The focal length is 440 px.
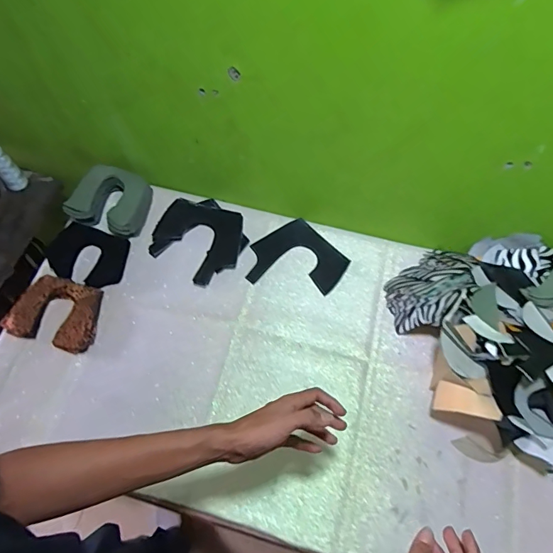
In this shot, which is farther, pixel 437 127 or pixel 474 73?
pixel 437 127

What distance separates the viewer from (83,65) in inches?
31.67

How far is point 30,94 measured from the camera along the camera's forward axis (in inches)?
33.91

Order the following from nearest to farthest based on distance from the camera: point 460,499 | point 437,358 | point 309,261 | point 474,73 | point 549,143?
point 474,73, point 549,143, point 460,499, point 437,358, point 309,261

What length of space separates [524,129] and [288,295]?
0.487 m

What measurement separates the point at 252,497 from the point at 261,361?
0.745 ft

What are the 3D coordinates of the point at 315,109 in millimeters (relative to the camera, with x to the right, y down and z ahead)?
(63, -272, 720)

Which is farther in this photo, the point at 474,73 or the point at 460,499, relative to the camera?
the point at 460,499

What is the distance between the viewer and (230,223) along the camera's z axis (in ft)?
3.122

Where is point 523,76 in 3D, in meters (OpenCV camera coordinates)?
(0.316, -0.256, 0.566)

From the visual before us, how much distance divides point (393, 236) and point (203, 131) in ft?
1.455

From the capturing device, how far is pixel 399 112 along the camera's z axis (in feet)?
2.228

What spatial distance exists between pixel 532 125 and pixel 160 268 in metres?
0.689

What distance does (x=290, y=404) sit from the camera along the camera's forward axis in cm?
52.2

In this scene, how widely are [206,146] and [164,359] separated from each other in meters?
0.408

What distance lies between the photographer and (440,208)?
0.839m

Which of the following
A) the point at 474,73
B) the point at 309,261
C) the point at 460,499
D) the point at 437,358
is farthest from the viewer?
the point at 309,261

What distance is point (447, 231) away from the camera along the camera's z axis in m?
0.881

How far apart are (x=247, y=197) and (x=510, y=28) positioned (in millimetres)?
556

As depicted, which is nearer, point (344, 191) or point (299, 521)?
point (299, 521)

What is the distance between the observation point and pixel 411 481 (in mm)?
735

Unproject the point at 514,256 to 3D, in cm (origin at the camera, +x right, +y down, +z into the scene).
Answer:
(45.2, -3.8, 84.1)

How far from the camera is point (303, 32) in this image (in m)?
0.618
